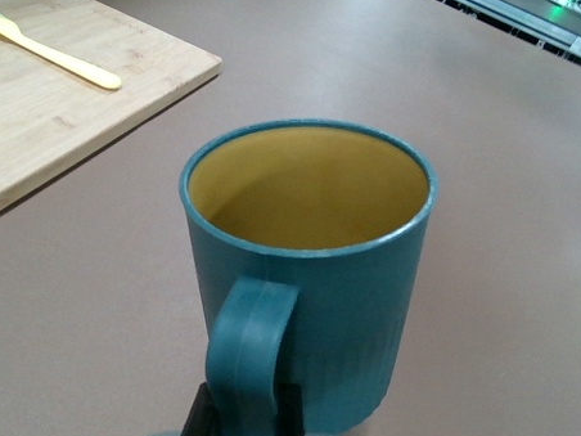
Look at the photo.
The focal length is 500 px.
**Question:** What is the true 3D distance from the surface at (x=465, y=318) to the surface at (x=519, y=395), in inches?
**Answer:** approximately 2.6 in

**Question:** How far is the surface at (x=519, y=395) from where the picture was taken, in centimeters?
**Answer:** approximately 33.4 cm

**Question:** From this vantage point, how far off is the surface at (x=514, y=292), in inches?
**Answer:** approximately 16.8 in

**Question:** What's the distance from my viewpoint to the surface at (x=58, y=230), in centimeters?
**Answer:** approximately 31.2 cm

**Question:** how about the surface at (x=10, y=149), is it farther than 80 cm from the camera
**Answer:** no

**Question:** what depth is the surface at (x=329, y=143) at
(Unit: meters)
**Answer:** approximately 0.191 m

